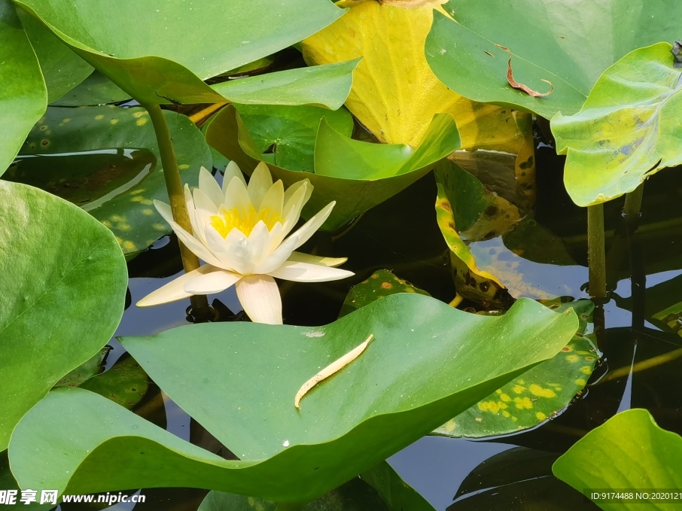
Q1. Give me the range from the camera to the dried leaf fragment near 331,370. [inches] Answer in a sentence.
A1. The distance from the camera to the dried leaf fragment near 331,370 is 20 inches.

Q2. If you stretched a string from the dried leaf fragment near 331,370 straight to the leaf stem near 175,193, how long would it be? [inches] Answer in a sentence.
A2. Measured point to point, the dried leaf fragment near 331,370 and the leaf stem near 175,193 are 7 inches apart.

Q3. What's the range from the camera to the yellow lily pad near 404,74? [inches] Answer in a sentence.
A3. The yellow lily pad near 404,74 is at a depth of 29 inches.

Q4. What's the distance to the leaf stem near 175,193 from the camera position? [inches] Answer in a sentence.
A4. By my estimate, the leaf stem near 175,193 is 24 inches from the camera.

